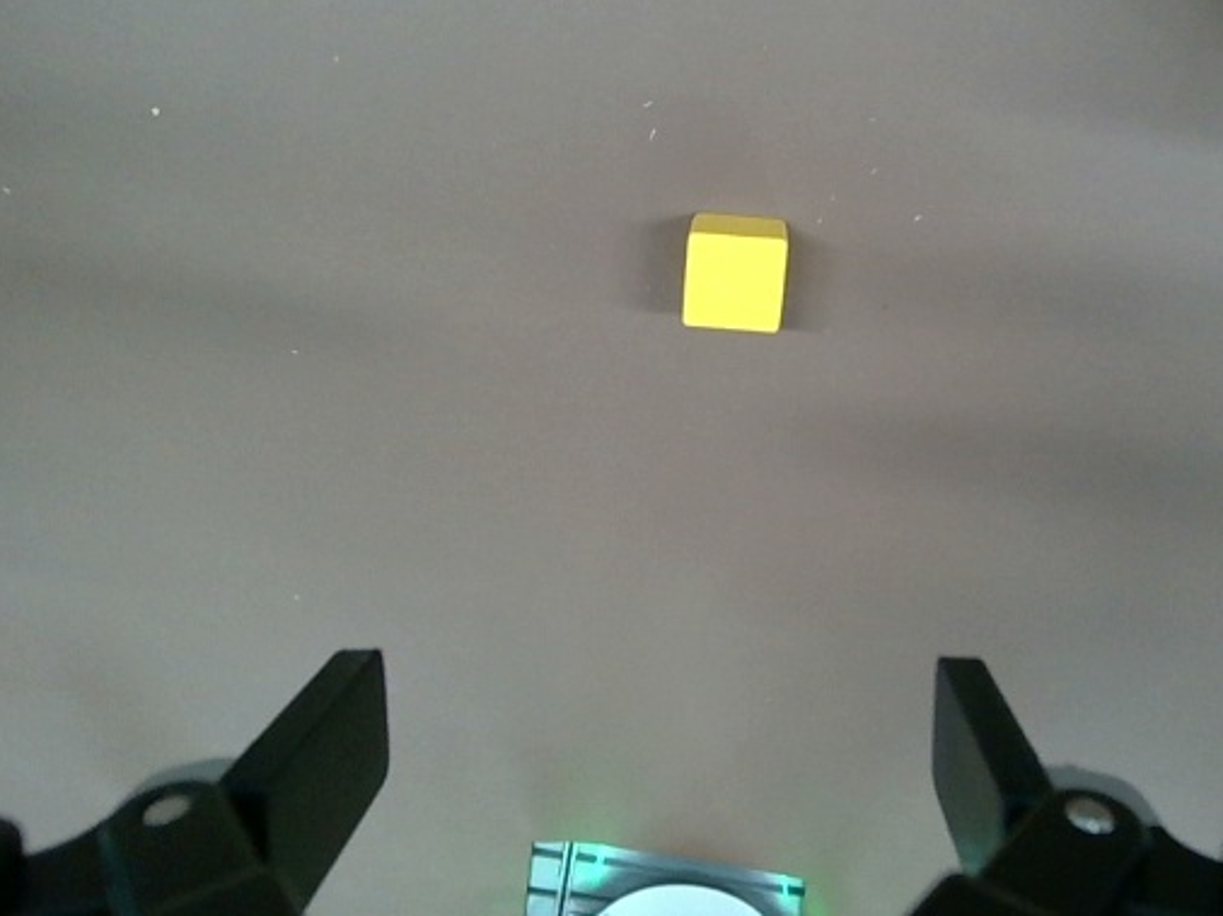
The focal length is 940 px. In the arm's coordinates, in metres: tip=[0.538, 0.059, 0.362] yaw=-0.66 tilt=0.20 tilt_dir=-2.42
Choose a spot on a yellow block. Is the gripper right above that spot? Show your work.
Yellow block: pixel (738, 252)
Where the gripper would land: (726, 266)
Gap right in the picture ~ 0.006 m
Gap up in the picture ~ 0.007 m
Picture right, in the arm's axes = (cos(yaw), sin(yaw)) = (cos(-0.66), sin(-0.66)) = (0.790, -0.613)
Picture up, in the arm's axes = (-sin(yaw), cos(yaw)) = (0.613, 0.790)
Move = gap right * picture right + gap up * picture up = 0.006 * (0.790, -0.613) + 0.007 * (0.613, 0.790) = (0.009, 0.002) m
Goal = tip + move = (0.538, 0.059) + (0.009, 0.002) = (0.547, 0.061) m
Length of the move = sqrt(0.009**2 + 0.002**2) = 0.009 m
Lined up (within 0.02 m)? 0.009 < 0.02, so yes
